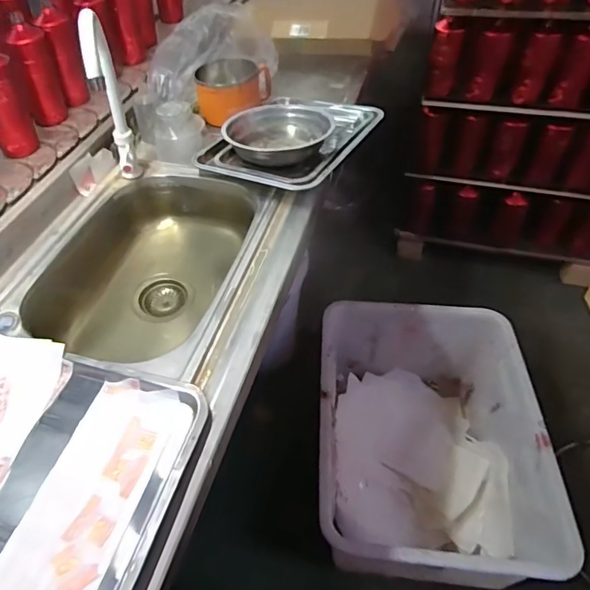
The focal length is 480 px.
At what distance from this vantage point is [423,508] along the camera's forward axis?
1.152 meters

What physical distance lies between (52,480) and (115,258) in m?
0.448

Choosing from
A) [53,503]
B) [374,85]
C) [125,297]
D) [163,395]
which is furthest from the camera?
[374,85]

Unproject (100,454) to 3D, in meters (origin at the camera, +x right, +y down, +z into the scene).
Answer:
(-0.210, 0.171, 0.506)

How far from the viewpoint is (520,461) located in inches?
41.22

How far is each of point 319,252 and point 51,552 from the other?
1.356 meters

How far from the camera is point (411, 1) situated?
2.378 m

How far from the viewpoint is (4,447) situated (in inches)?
20.46

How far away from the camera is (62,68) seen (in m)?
0.994

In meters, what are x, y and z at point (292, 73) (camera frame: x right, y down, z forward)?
(-0.010, -0.524, 1.122)

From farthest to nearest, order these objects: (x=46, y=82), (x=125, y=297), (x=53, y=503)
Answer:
(x=46, y=82), (x=125, y=297), (x=53, y=503)

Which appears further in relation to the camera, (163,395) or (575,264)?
(575,264)

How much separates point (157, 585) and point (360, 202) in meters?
1.385

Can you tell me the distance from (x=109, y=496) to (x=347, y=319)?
0.838m

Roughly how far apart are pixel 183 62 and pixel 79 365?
2.248 ft

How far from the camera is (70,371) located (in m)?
0.579

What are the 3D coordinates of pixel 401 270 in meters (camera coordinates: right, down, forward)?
(0.361, -0.091, 1.738)

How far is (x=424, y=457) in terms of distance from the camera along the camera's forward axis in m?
1.195

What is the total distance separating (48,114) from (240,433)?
2.998 ft

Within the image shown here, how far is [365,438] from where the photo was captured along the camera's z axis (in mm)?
1185

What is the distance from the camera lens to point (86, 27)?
604mm

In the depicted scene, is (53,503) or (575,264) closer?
(53,503)

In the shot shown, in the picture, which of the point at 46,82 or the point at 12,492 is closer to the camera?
the point at 12,492
